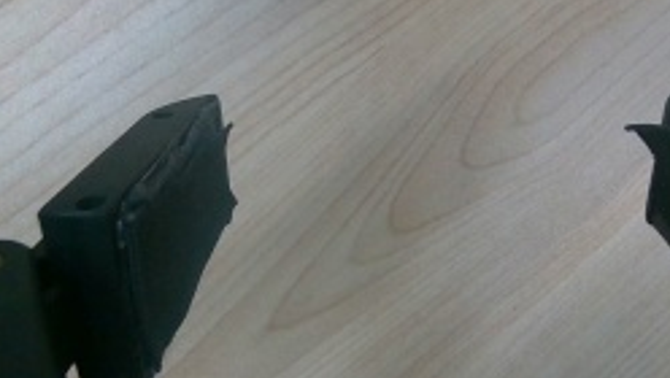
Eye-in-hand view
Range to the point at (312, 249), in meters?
0.184 meters.
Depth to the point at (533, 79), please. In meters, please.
0.180 meters.
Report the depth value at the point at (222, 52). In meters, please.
0.183 meters.
